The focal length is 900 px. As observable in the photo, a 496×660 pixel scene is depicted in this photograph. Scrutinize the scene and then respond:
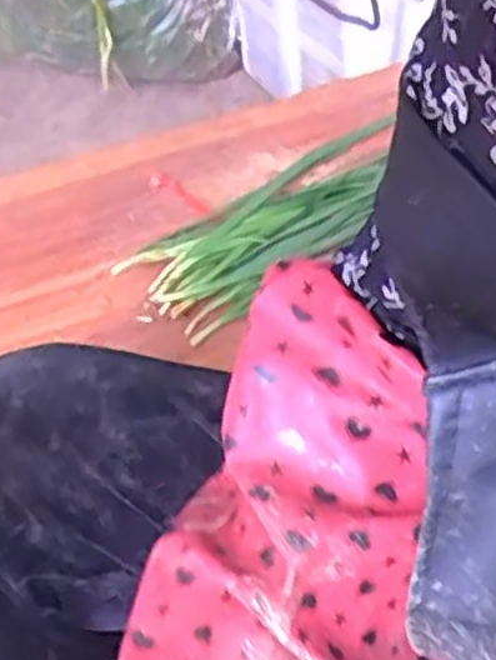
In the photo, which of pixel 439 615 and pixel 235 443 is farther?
pixel 235 443

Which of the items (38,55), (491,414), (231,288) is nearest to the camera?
(491,414)

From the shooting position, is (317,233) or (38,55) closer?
(317,233)

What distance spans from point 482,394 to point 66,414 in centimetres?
25.4

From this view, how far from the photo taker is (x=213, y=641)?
31.6 centimetres

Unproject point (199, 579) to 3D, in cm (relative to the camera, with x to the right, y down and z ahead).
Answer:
(-1.7, 9.2, 33.1)

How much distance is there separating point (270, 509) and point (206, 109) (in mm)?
1202

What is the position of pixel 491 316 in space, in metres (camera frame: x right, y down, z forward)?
(0.069, -0.004, 0.247)

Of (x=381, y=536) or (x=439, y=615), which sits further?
(x=381, y=536)

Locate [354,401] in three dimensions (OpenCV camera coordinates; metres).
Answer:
(0.039, 0.027, 0.325)

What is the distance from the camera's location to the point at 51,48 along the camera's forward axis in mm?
1387

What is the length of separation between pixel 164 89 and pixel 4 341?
811 mm

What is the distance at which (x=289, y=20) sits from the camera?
4.084 feet

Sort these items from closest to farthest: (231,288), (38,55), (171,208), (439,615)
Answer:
(439,615) < (231,288) < (171,208) < (38,55)

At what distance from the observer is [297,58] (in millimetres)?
1277

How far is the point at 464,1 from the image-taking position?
0.849ft

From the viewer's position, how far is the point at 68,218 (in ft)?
2.587

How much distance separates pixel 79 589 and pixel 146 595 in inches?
4.69

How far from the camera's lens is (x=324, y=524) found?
0.306 metres

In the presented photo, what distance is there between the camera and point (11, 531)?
1.447 feet

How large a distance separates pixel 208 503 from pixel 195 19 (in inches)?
43.95

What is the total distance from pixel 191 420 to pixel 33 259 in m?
0.361

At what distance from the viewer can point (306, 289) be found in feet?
1.067
